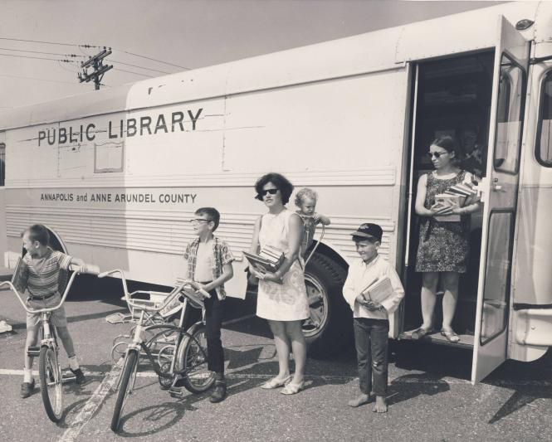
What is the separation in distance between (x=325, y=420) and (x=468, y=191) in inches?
77.9

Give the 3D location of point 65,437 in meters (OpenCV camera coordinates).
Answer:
(-1.28, 1.32, 3.29)

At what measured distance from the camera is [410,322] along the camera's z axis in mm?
4812

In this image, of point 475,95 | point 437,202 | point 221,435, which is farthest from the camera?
point 475,95

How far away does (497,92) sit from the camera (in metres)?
3.38

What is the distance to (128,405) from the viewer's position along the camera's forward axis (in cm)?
371

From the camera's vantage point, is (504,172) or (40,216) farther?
(40,216)

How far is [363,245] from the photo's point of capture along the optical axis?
357cm

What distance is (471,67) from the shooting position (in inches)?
195

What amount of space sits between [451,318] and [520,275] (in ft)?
2.06

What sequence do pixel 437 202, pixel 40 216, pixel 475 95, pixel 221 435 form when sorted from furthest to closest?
pixel 40 216, pixel 475 95, pixel 437 202, pixel 221 435

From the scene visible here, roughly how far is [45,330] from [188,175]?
7.79ft

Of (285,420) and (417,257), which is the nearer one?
(285,420)

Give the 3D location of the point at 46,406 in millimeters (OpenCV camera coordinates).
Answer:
(-1421, 1154, 3354)

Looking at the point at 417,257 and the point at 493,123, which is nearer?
the point at 493,123

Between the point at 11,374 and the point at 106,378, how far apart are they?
2.62ft

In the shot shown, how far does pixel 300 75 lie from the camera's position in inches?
186

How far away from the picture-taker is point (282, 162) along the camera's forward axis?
4852 millimetres

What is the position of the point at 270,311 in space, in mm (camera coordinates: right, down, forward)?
(-41, 642, 3834)

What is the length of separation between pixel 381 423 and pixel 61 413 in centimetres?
208

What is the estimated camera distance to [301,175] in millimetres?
4730

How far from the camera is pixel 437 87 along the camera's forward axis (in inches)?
214

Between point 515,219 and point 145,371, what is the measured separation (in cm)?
308
